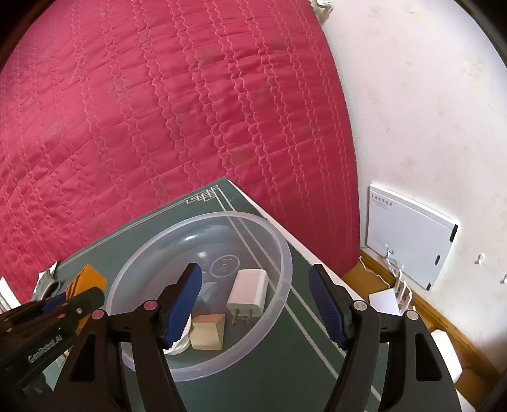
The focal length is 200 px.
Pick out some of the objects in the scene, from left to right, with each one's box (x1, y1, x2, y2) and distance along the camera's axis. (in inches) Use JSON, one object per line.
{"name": "clear plastic bowl", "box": [106, 212, 292, 381], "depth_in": 10.2}
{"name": "beige wooden block", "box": [190, 314, 225, 350], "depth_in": 5.4}
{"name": "white power adapter", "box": [227, 269, 268, 324], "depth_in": 6.1}

